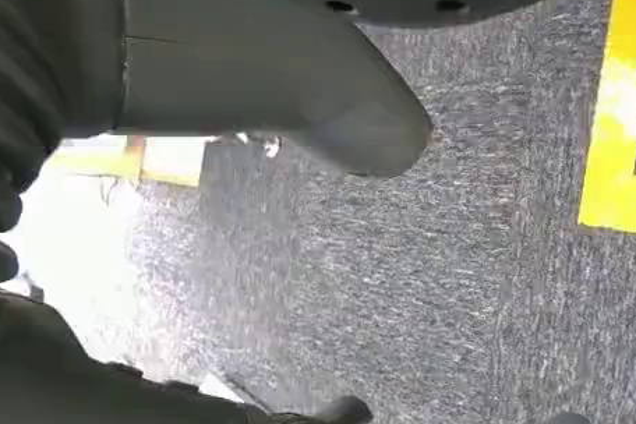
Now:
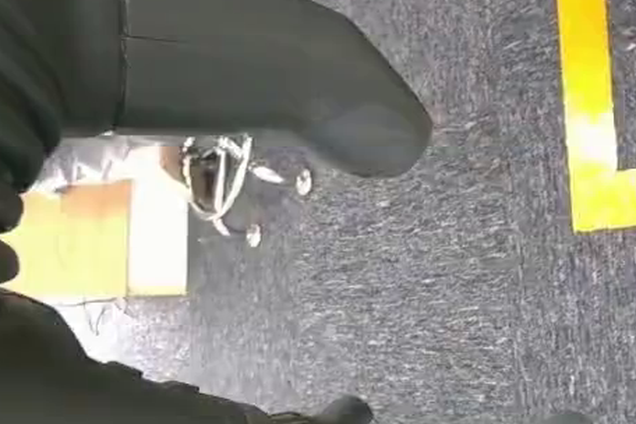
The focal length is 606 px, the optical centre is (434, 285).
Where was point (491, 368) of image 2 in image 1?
[472, 333]
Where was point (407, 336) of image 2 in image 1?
[401, 282]
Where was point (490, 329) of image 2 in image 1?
[479, 296]
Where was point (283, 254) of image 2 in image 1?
[297, 172]
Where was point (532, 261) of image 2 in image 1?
[532, 241]
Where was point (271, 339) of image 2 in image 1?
[271, 252]
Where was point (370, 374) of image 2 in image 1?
[359, 309]
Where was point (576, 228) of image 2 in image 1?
[581, 220]
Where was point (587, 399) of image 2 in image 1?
[554, 385]
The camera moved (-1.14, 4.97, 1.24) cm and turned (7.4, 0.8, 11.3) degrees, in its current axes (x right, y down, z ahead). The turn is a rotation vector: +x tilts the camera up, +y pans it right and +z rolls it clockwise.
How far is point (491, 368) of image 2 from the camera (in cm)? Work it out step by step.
In image 1: (472, 333)
Lens distortion: small
With the camera's turn undone = (472, 333) rotated by (-7.4, -0.8, -11.3) degrees = (481, 405)
Parallax in y = 405 - 368 = 37 px
Pixels from centre = 405 - 285 = 120 px
Depth = (focal length * move down - pixels from centre * move ahead) / parallax = (606 * 4.97 - 120 * 1.24) / 37 = (3011.82 - 148.8) / 37 = 2863.02 / 37 = 77.4 cm
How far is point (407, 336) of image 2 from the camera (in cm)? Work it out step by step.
In image 1: (401, 282)
Lens distortion: small
With the camera's turn undone = (401, 282) rotated by (-7.4, -0.8, -11.3) degrees = (400, 368)
Parallax in y = 368 - 336 = 32 px
Pixels from centre = 368 - 285 = 83 px
Depth = (focal length * move down - pixels from centre * move ahead) / parallax = (606 * 4.97 - 83 * 1.24) / 32 = (3011.82 - 102.92) / 32 = 2908.9 / 32 = 90.9 cm
